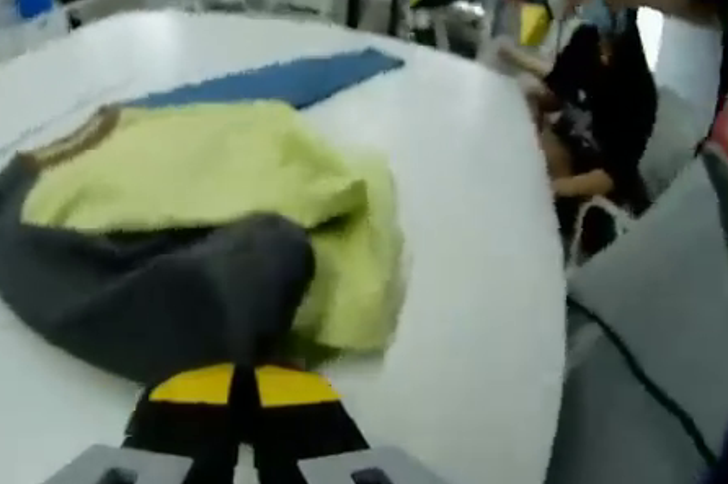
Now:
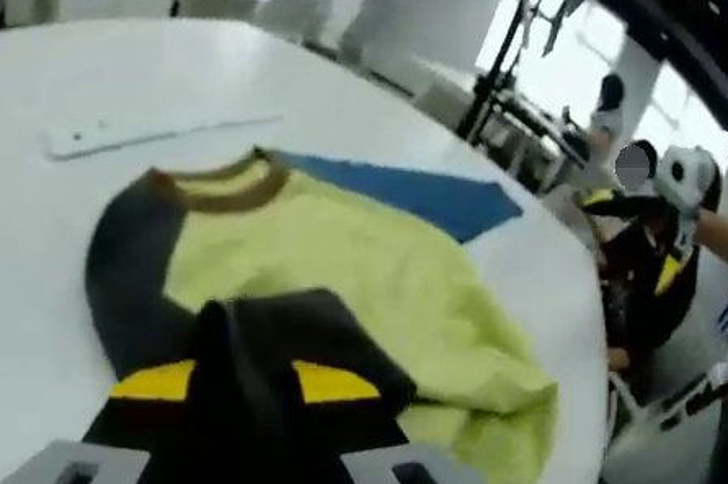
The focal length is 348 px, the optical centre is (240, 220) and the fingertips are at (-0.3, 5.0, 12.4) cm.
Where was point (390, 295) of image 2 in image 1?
[213, 165]
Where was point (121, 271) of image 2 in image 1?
out of view
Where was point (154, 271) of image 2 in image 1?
[17, 213]
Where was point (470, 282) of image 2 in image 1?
[287, 130]
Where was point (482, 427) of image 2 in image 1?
[315, 250]
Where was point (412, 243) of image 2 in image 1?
[233, 121]
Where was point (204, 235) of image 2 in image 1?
[54, 179]
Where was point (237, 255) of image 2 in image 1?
[81, 182]
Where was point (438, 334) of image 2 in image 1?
[253, 180]
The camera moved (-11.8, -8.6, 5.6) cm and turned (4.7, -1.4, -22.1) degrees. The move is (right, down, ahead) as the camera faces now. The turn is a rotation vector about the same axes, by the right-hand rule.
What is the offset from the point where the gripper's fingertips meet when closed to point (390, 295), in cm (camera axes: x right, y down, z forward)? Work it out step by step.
In image 1: (213, 165)
Lens distortion: too large to triangulate
Depth by eye ≈ 23.0 cm
Right of the camera ≈ 10.9 cm
Down from the camera ≈ 5.4 cm
From the fingertips = (right, down, depth) - fingertips = (10.9, 5.4, 23.0) - (-0.3, 5.0, 12.4) = (11.2, 0.4, 10.6) cm
Would closing now pinch that exact spot? no
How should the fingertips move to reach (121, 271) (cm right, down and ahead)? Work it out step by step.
In image 1: out of view, so can't triangulate
Depth by eye ≈ 18.8 cm
Right of the camera ≈ -6.7 cm
Down from the camera ≈ 2.9 cm
From the fingertips = (right, down, depth) - fingertips = (-6.7, 2.9, 18.8) - (-0.3, 5.0, 12.4) = (-6.4, -2.1, 6.4) cm
Would closing now pinch that exact spot? no
